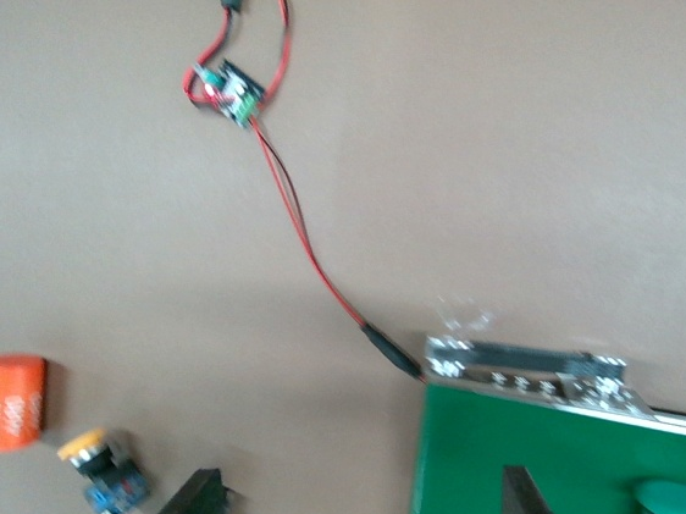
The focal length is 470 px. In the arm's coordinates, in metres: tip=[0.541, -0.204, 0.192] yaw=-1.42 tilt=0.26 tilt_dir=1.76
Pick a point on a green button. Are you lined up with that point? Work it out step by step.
Green button: at (678, 508)
Going straight down, the gripper lands at: (435, 377)
Error right in the picture ≈ 0.133 m
Error up in the picture ≈ -0.062 m
Picture right, in the arm's axes = (cos(yaw), sin(yaw)) = (cos(-1.42), sin(-1.42)) = (0.150, -0.989)
Picture up, in the arm's axes = (-sin(yaw), cos(yaw)) = (0.989, 0.150)
Move = error right × picture right + error up × picture up = 0.133 × (0.150, -0.989) + (-0.062) × (0.989, 0.150) = (-0.041, -0.141) m
New position = tip + move = (0.541, -0.204) + (-0.041, -0.141) = (0.500, -0.345) m
Distance to move = √((-0.041)² + (-0.141)²) = 0.147 m
Lined up (within 0.02 m)? 0.147 ≥ 0.02, so no
